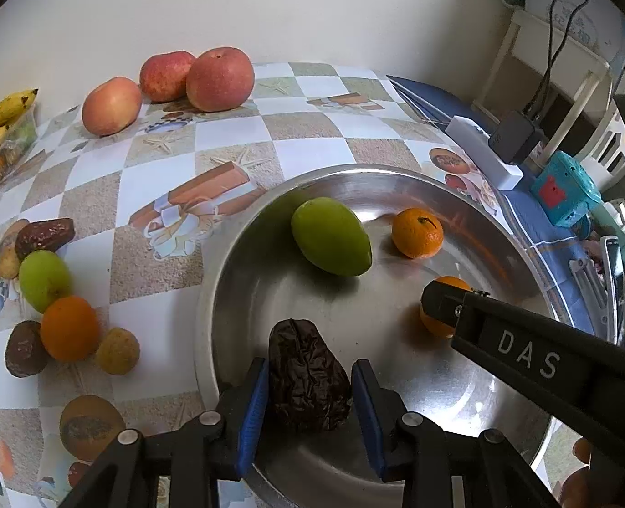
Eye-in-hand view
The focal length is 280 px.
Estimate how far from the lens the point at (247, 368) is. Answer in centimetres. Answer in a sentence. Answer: I'd say 12.5 cm.
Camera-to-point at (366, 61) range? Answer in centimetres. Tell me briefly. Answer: 40.1 cm or so.
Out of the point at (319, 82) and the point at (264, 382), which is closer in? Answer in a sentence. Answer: The point at (264, 382) sits closer.
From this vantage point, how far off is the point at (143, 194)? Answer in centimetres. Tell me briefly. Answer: Approximately 18.3 cm.
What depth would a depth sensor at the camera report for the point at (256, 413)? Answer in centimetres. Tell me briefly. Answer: 8.3 cm.
